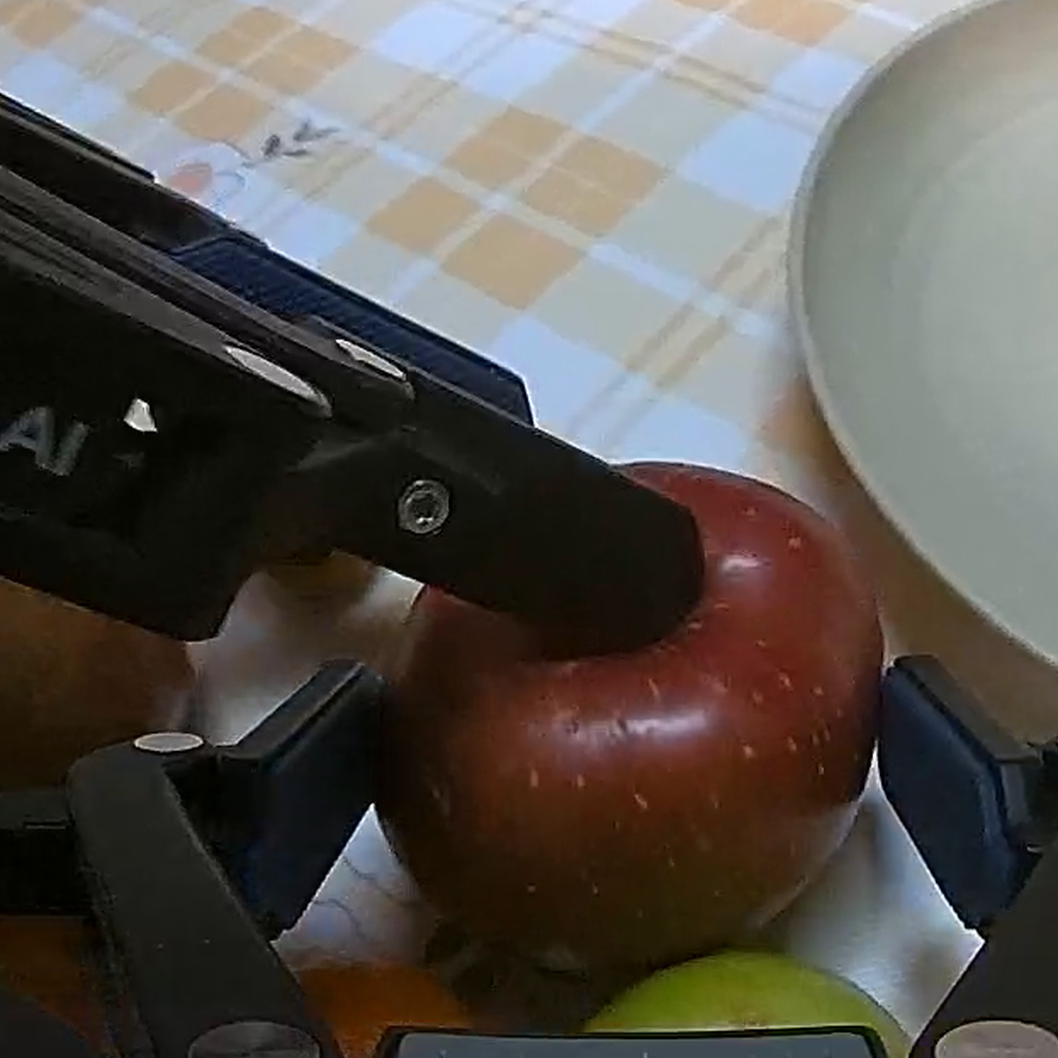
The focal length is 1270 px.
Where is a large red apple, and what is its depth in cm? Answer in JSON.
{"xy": [598, 812], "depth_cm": 11.7}
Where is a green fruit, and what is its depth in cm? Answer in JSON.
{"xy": [739, 987], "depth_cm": 11.6}
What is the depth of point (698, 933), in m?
0.124
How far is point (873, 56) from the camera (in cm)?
29.5
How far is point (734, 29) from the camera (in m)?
0.308
